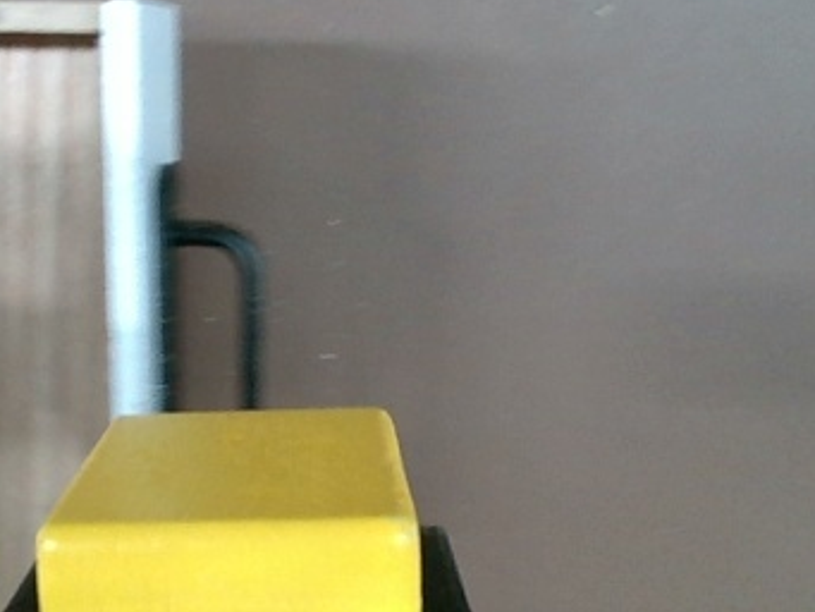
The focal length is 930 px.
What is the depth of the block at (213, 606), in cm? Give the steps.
True size ≈ 5.1 cm
Opposite edges: (39, 606), (424, 606)
Size in the image = 424 - 39 = 385 px
Distance from the camera = focal length × true size / size in the image = 930 × 5.1 / 385 = 12.3 cm
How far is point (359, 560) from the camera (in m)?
0.118
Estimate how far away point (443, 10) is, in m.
0.440
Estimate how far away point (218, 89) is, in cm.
45.3
